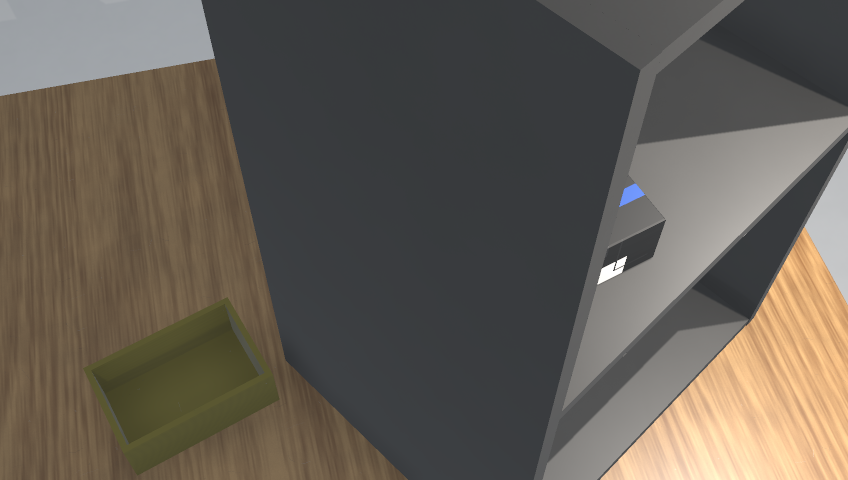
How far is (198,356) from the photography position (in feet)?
2.639

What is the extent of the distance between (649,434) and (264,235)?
0.334m

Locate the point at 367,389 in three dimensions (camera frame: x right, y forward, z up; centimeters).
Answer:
(-3.8, 68.7, -10.0)

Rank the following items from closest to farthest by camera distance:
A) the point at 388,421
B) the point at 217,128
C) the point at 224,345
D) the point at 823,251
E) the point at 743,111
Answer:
1. the point at 743,111
2. the point at 388,421
3. the point at 224,345
4. the point at 217,128
5. the point at 823,251

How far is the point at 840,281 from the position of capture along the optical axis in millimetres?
1876

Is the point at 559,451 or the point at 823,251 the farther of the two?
the point at 823,251

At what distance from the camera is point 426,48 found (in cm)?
36.8

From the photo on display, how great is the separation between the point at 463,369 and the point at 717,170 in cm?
18.9

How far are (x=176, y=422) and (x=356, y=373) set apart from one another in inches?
5.73

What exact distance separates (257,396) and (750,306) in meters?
0.388

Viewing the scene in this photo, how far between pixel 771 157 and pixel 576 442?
0.897 feet

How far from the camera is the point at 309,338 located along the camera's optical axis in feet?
2.351

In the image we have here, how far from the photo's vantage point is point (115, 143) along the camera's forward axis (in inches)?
36.48

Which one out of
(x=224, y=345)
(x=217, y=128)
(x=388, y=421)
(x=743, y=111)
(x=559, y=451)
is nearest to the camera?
(x=743, y=111)

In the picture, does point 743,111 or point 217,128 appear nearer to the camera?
point 743,111

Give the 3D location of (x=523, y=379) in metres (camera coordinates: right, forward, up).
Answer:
(0.047, 0.484, -0.066)

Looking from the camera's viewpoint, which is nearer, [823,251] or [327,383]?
[327,383]

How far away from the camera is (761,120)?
23.87 inches

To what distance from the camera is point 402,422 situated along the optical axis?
2.211 ft

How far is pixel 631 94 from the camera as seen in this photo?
29.9 centimetres

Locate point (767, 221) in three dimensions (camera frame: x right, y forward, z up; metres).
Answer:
(0.244, 0.730, 0.013)

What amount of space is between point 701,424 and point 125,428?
43.5 centimetres

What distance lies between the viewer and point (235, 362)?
2.630ft
